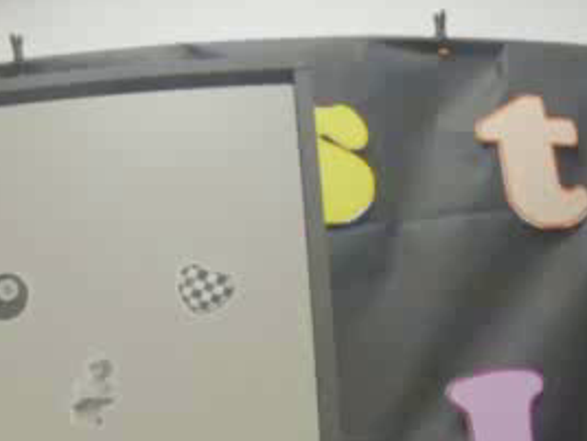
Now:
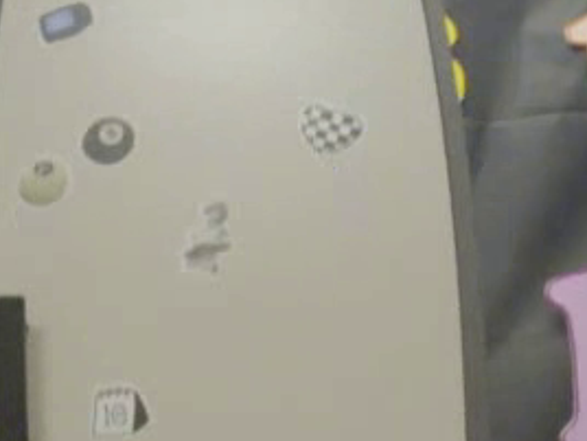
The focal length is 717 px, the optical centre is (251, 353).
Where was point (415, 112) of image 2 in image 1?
[283, 269]
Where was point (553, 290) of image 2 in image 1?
[453, 391]
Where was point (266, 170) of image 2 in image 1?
[146, 324]
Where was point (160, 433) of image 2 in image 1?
out of view
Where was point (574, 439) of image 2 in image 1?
out of view
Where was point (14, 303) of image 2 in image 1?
out of view
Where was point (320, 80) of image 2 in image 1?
[198, 235]
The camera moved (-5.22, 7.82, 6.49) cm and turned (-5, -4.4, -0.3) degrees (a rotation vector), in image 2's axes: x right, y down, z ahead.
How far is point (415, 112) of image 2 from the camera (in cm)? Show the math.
In image 1: (283, 269)
Lens distortion: too large to triangulate
Estimated depth ≈ 51.0 cm
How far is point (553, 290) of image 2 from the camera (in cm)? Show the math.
In image 1: (453, 391)
Lens distortion: too large to triangulate
Estimated depth ≈ 105.1 cm
